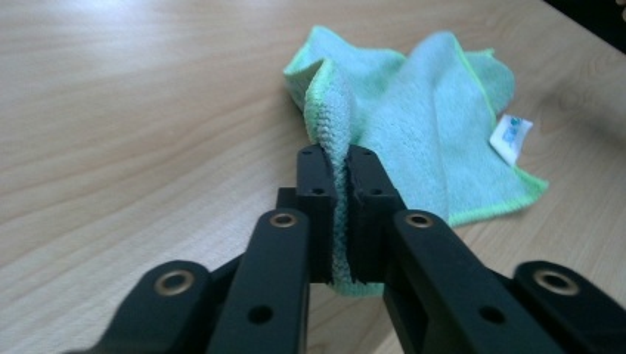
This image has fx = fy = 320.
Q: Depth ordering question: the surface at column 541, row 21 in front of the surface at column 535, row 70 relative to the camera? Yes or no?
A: No.
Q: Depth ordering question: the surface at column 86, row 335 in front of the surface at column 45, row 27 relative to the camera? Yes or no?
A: Yes.
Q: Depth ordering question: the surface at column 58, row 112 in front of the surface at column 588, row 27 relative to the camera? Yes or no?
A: Yes.
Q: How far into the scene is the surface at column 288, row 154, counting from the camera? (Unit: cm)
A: Roughly 18.1 centimetres from the viewpoint.
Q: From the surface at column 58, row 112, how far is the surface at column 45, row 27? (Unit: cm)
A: My estimate is 7.1 centimetres.
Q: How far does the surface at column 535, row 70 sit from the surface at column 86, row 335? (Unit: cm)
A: 40.8 centimetres or so.
